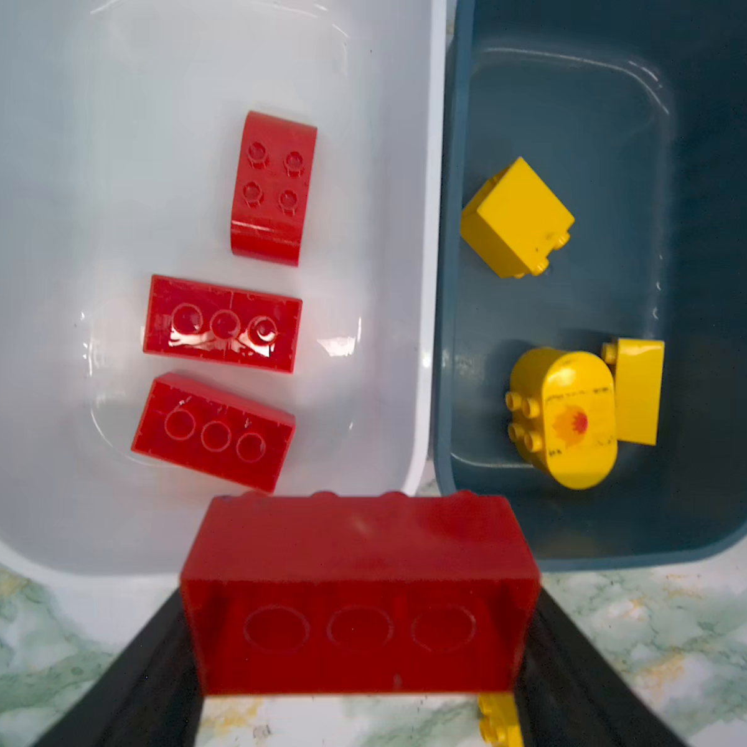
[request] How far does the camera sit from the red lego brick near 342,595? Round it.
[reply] ~8 centimetres.
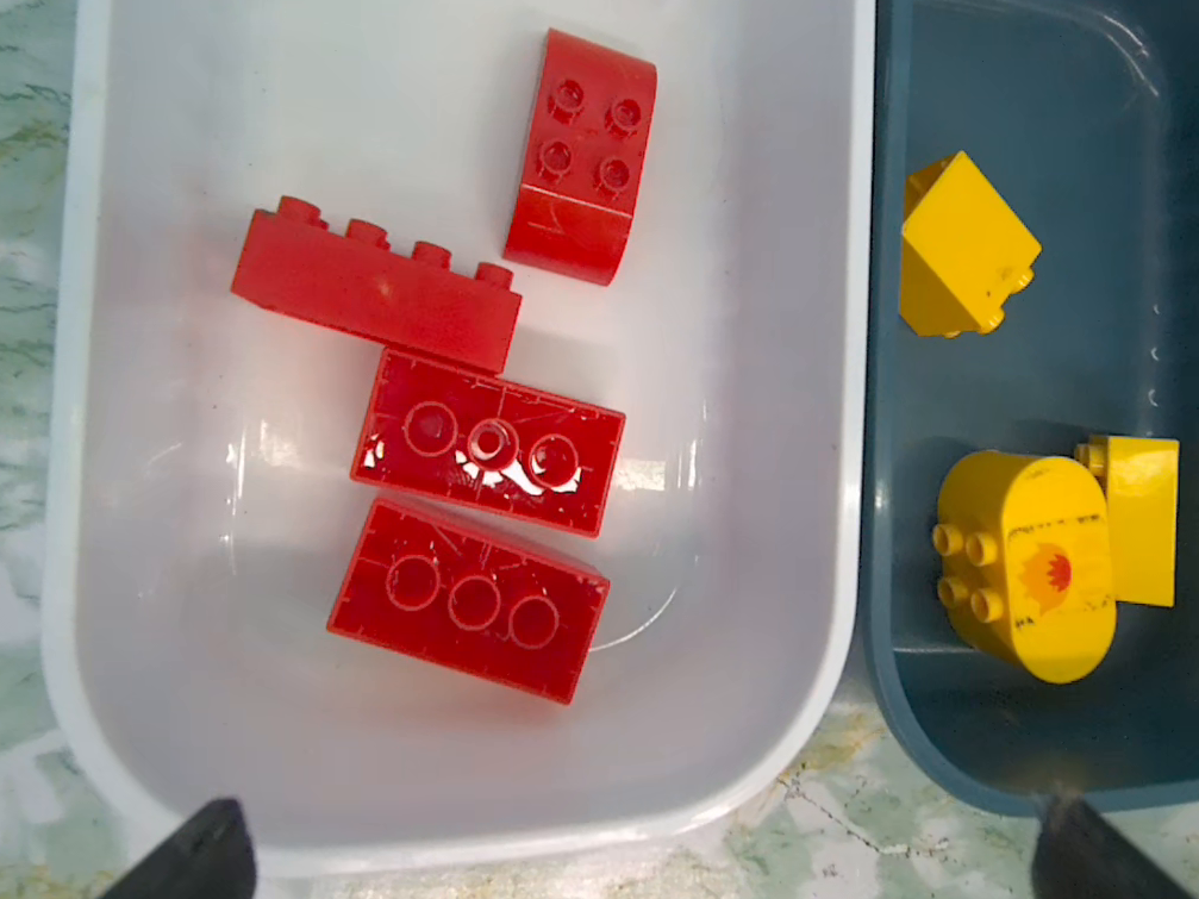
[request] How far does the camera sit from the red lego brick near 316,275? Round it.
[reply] ~19 centimetres.
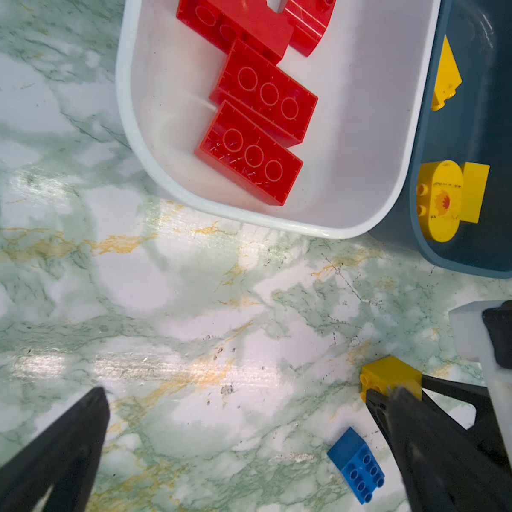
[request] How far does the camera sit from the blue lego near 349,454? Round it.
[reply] ~25 centimetres.
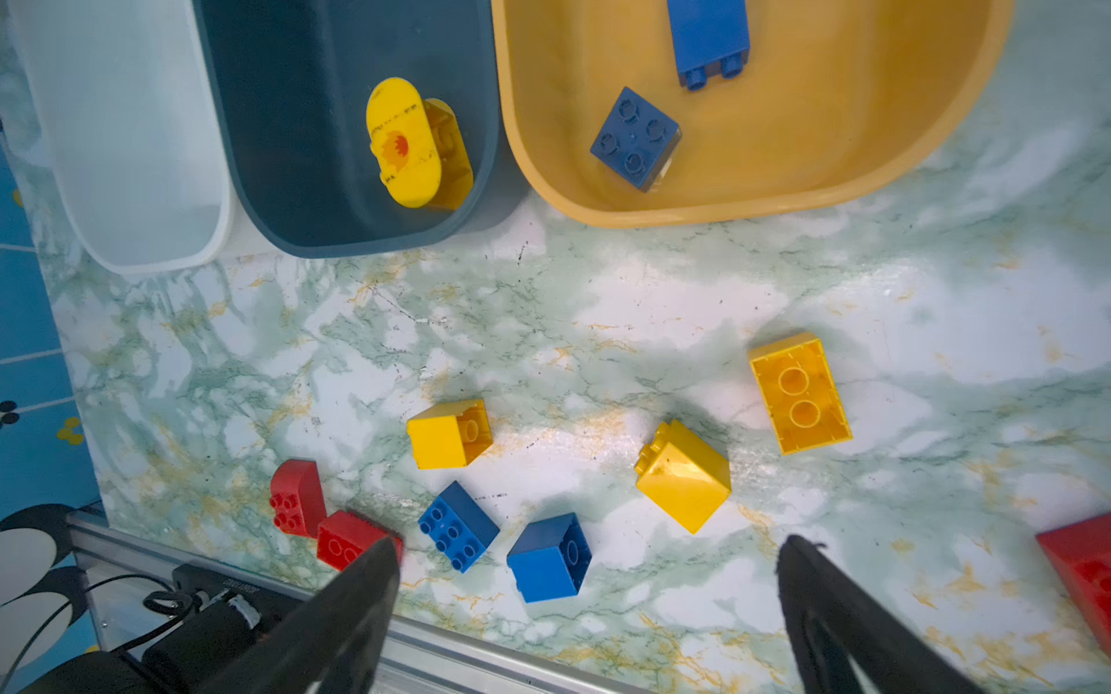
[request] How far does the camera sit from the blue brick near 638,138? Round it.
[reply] ~19 centimetres.
